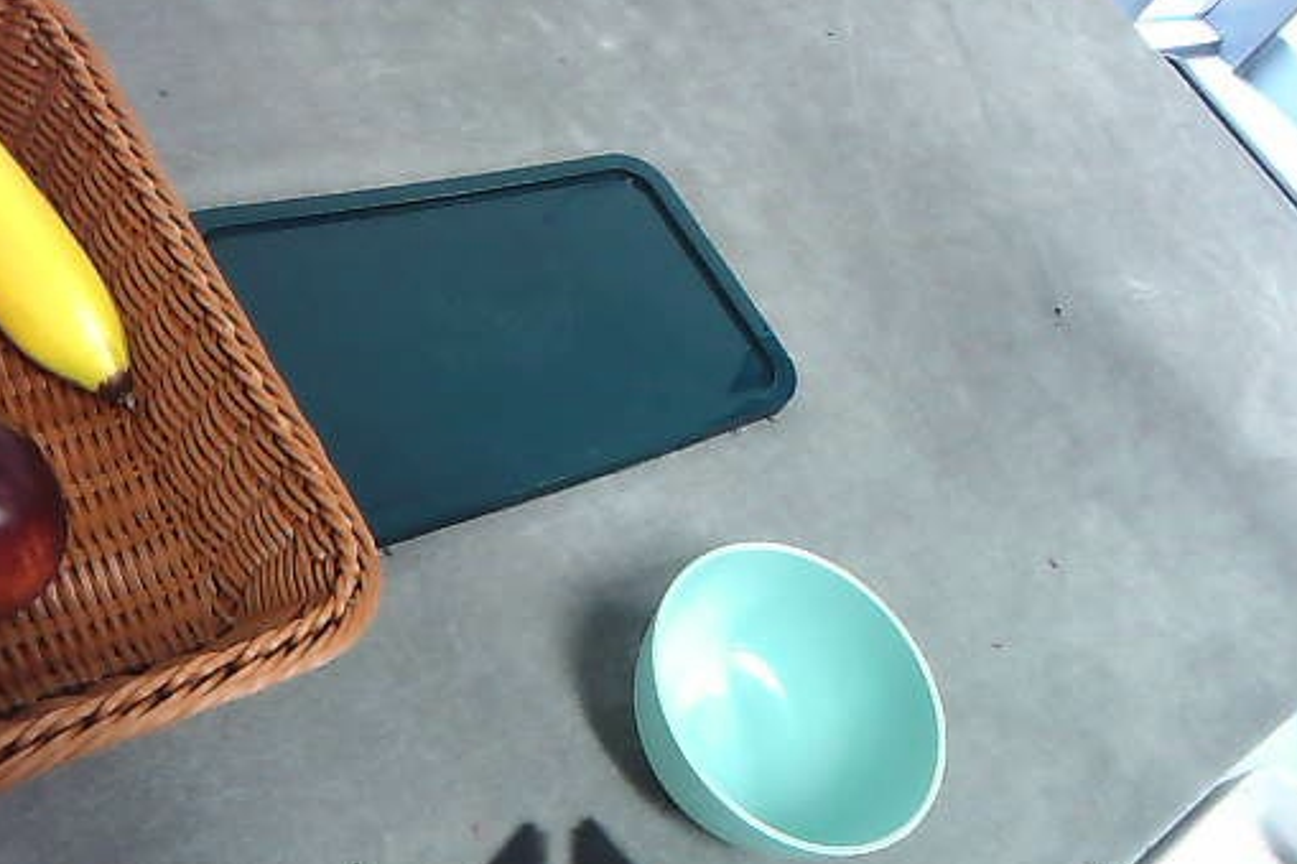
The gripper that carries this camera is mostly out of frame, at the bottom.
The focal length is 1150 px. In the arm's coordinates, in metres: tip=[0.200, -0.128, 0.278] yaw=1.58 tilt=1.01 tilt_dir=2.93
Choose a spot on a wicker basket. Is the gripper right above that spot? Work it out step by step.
Wicker basket: at (248, 592)
Going straight down, the gripper lands: below the picture
Offset right in the picture ≈ -0.034 m
Offset up in the picture ≈ 0.173 m
Picture right, in the arm's axes = (cos(yaw), sin(yaw)) = (cos(1.58), sin(1.58)) = (-0.009, 1.000)
Picture up, in the arm's axes = (-sin(yaw), cos(yaw)) = (-1.000, -0.009)
Move = offset right * picture right + offset up * picture up = -0.034 * (-0.009, 1.000) + 0.173 * (-1.000, -0.009) = (-0.173, -0.036) m
Goal = tip + move = (0.200, -0.128) + (-0.173, -0.036) = (0.027, -0.164) m
Length of the move = sqrt((-0.173)^2 + (-0.036)^2) = 0.177 m
Lined up (within 0.02 m)? 0.177 >= 0.02, so no
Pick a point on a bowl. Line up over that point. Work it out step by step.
Bowl: at (788, 702)
Going straight down, the gripper lands: below the picture
Offset right in the picture ≈ 0.184 m
Offset up in the picture ≈ 0.183 m
Picture right, in the arm's axes = (cos(yaw), sin(yaw)) = (cos(1.58), sin(1.58)) = (-0.009, 1.000)
Picture up, in the arm's axes = (-sin(yaw), cos(yaw)) = (-1.000, -0.009)
Move = offset right * picture right + offset up * picture up = 0.184 * (-0.009, 1.000) + 0.183 * (-1.000, -0.009) = (-0.185, 0.182) m
Goal = tip + move = (0.200, -0.128) + (-0.185, 0.182) = (0.015, 0.054) m
Length of the move = sqrt((-0.185)^2 + 0.182^2) = 0.260 m
Lined up before the move (within 0.02 m)? 0.260 >= 0.02, so no
